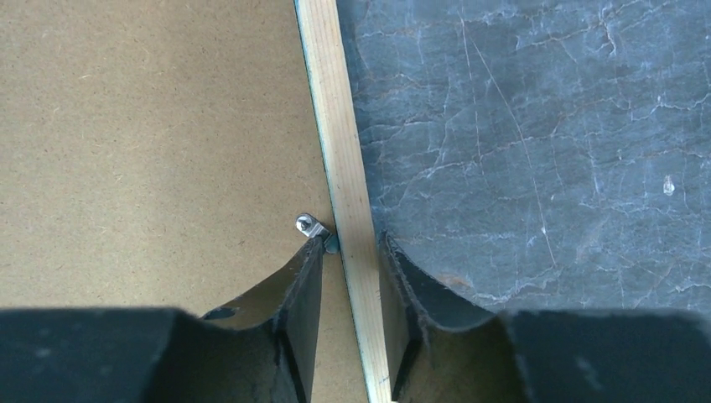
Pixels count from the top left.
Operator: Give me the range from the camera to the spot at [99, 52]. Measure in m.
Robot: Depth: 0.141 m.
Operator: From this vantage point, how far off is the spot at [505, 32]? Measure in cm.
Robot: It's 16.2 cm away.
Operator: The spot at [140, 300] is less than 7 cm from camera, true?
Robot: no
